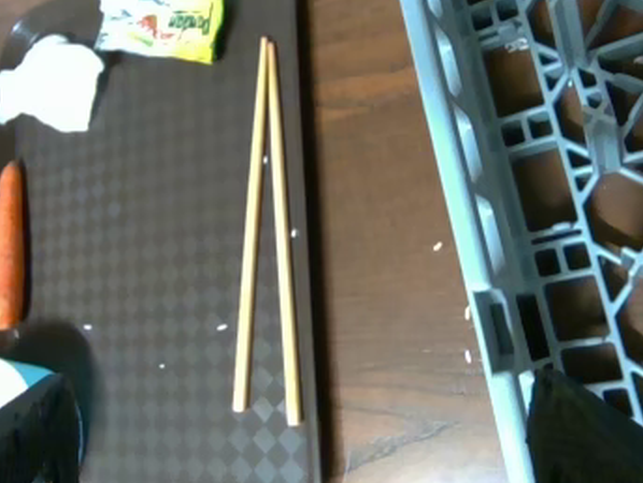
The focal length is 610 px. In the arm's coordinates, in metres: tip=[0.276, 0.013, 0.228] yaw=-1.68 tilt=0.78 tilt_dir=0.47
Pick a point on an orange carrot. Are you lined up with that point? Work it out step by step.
Orange carrot: at (4, 259)
Going straight down, the gripper lands at: (494, 370)
Gap right in the image ~ -0.385 m
Gap up in the image ~ 0.063 m
Image right, in the arm's axes = (cos(yaw), sin(yaw)) = (cos(-1.68), sin(-1.68)) = (-0.109, -0.994)
Image up, in the arm's axes = (-sin(yaw), cos(yaw)) = (0.994, -0.109)
Move = gap right * image right + gap up * image up = -0.385 * (-0.109, -0.994) + 0.063 * (0.994, -0.109) = (0.105, 0.376) m
New position = tip + move = (0.276, 0.013) + (0.105, 0.376) = (0.381, 0.389) m
Length of the move = sqrt(0.105**2 + 0.376**2) = 0.390 m
Lined up (within 0.02 m)? 0.390 >= 0.02, so no
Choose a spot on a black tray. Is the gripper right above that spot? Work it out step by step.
Black tray: at (199, 472)
Going straight down, the gripper lands at: (494, 370)
Gap right in the image ~ -0.206 m
Gap up in the image ~ -0.076 m
Image right, in the arm's axes = (cos(yaw), sin(yaw)) = (cos(-1.68), sin(-1.68)) = (-0.109, -0.994)
Image up, in the arm's axes = (-sin(yaw), cos(yaw)) = (0.994, -0.109)
Move = gap right * image right + gap up * image up = -0.206 * (-0.109, -0.994) + (-0.076) * (0.994, -0.109) = (-0.053, 0.213) m
New position = tip + move = (0.276, 0.013) + (-0.053, 0.213) = (0.223, 0.226) m
Length of the move = sqrt((-0.053)**2 + 0.213**2) = 0.219 m
Lined up (within 0.02 m)? 0.219 >= 0.02, so no
